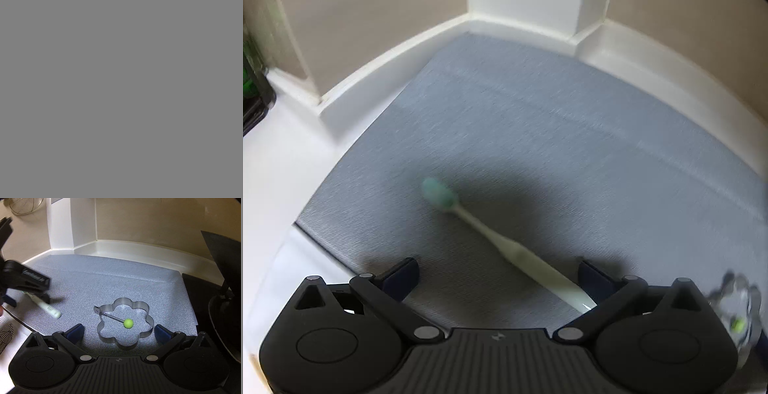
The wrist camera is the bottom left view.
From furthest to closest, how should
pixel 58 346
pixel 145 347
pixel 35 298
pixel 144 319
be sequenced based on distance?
pixel 35 298, pixel 144 319, pixel 145 347, pixel 58 346

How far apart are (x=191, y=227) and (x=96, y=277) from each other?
0.365 meters

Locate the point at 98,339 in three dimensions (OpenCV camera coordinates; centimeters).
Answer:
(-2.5, 4.8, 12.6)

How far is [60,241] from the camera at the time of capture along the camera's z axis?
1.180 ft

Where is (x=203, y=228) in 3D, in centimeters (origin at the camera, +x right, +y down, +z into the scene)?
(29.4, -24.8, 25.5)

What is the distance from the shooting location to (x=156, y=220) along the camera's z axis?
320mm

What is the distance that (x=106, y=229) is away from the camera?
16.40 inches

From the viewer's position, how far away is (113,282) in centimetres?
23.9

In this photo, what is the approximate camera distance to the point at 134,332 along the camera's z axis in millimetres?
145

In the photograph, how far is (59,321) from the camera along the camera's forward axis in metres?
0.157

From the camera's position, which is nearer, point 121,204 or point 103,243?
point 121,204

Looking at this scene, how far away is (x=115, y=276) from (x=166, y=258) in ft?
0.766

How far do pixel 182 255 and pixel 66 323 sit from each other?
1.334 ft

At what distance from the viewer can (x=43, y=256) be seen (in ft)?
1.192

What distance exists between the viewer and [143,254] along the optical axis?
40.5 cm

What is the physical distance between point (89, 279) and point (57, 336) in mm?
186

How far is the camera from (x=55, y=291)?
8.52 inches

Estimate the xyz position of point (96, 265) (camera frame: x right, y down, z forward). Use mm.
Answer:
(-64, -92, 298)

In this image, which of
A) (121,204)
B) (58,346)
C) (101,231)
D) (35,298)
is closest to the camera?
(58,346)

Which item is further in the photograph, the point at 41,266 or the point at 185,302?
the point at 41,266

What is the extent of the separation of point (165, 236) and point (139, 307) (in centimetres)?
31.6

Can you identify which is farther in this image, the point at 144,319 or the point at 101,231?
the point at 101,231

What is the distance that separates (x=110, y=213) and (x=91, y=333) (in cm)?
45.4
